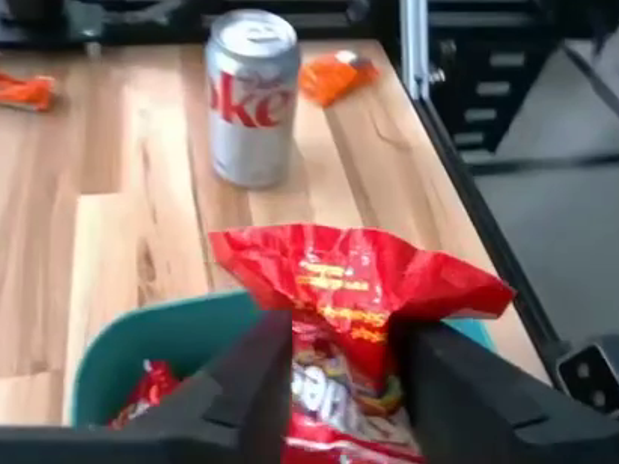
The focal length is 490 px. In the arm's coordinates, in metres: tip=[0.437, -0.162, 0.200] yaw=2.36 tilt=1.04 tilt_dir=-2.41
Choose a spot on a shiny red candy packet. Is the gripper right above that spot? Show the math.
Shiny red candy packet: pixel (353, 296)
Spot straight below the gripper: (352, 333)
Gap right in the picture ≈ -0.003 m
Gap up in the picture ≈ 0.000 m
Picture right, in the arm's axes = (cos(yaw), sin(yaw)) = (cos(2.36), sin(2.36)) = (-0.710, 0.704)
Picture up, in the arm's axes = (-sin(yaw), cos(yaw)) = (-0.704, -0.710)
Move = gap right × picture right + gap up × picture up = -0.003 × (-0.710, 0.704) + 0.000 × (-0.704, -0.710) = (0.002, -0.002) m
Target = tip + move = (0.437, -0.162) + (0.002, -0.002) = (0.439, -0.164) m
Length of the move = √(0.002² + (-0.002)²) = 0.003 m
Lined up (within 0.02 m)? 0.003 < 0.02, so yes
